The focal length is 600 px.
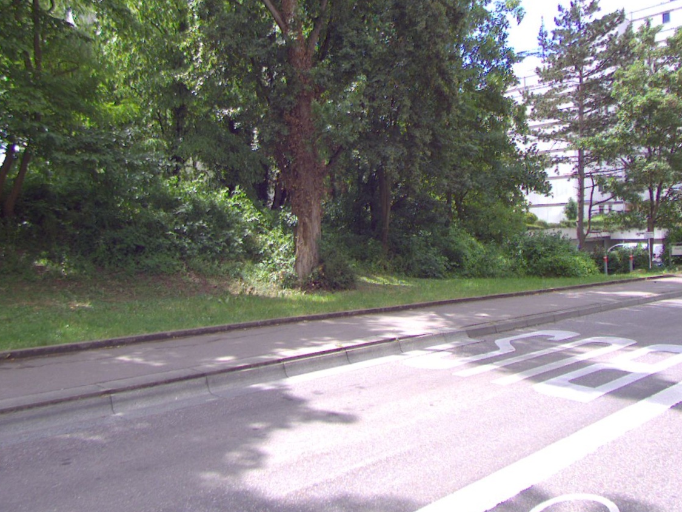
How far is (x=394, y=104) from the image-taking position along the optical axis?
13.4 meters

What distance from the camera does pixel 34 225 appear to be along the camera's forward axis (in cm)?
1243

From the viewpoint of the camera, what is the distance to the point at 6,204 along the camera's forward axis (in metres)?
13.0

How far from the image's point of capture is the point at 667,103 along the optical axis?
75.2 feet

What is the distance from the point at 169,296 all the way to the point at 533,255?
1483 cm

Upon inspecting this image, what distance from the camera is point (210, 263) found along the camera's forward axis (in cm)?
1381

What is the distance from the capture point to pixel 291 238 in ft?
49.2

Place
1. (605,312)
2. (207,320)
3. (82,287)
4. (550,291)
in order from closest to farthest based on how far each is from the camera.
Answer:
(207,320), (82,287), (605,312), (550,291)

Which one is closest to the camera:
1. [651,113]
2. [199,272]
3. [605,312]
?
[605,312]

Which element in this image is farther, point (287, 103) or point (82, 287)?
point (287, 103)

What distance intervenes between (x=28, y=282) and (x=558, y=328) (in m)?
9.31

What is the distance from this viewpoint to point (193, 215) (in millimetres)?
14863

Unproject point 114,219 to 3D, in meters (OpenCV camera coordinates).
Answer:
(-5.43, -0.84, 13.90)

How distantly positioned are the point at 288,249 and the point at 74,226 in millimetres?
5175

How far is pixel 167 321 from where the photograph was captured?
325 inches

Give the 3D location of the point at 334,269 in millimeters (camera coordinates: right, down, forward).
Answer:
(-164, 287, 13510)

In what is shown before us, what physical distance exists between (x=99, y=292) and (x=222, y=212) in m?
4.91

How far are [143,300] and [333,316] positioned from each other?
3698mm

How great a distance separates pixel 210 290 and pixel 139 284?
57.7 inches

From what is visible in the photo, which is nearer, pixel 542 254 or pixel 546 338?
pixel 546 338

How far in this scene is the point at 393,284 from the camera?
14903mm

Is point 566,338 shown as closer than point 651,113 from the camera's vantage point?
Yes

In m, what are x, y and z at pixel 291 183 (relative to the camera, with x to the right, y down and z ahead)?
(-1.13, -1.57, 13.50)
